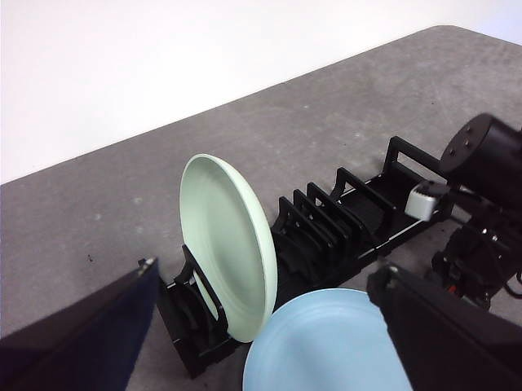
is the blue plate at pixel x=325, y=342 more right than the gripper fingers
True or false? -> True.
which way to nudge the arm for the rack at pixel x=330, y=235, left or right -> Right.
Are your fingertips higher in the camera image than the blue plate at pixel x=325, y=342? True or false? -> True.
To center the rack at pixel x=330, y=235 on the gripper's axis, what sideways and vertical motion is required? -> Right by 7.5 cm; down by 12.9 cm.
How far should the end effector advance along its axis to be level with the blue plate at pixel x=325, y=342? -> 22.8 cm.
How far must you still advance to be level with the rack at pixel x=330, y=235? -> 29.4 cm.
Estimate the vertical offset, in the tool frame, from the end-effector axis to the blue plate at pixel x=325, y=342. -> Down by 22.9 cm.
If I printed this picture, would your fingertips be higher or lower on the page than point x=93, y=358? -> Higher.
